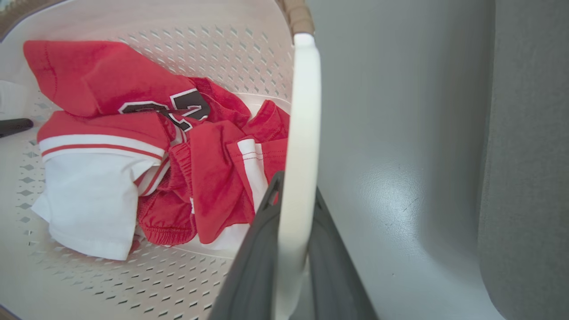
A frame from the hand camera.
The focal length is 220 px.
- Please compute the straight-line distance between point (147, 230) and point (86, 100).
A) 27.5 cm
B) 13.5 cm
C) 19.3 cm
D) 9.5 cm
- B
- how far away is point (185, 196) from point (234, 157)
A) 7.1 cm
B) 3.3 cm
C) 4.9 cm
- A
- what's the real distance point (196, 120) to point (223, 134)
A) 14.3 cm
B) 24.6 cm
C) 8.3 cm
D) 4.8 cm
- D
